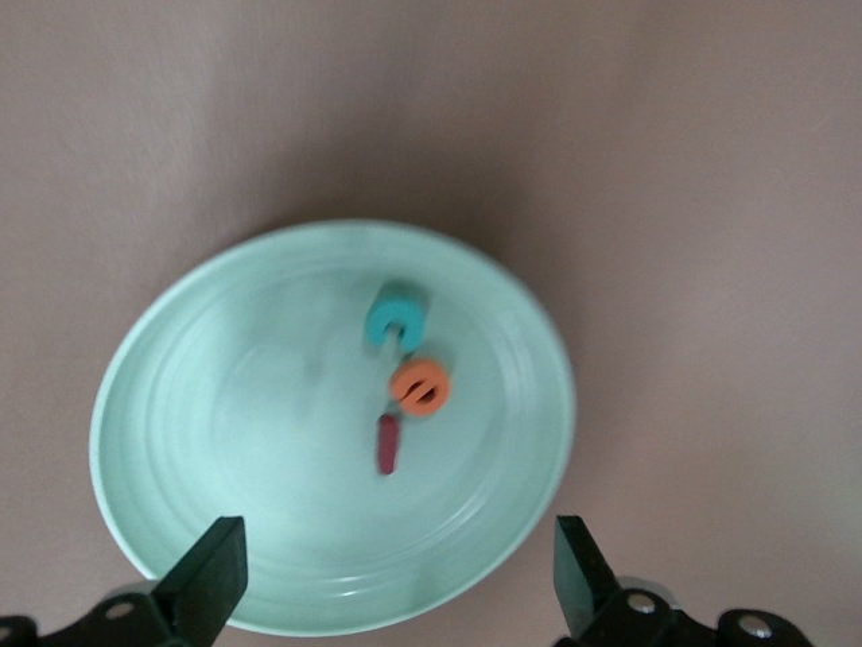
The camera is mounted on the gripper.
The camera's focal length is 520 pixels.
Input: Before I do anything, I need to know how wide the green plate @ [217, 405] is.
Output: 19.5 cm wide.
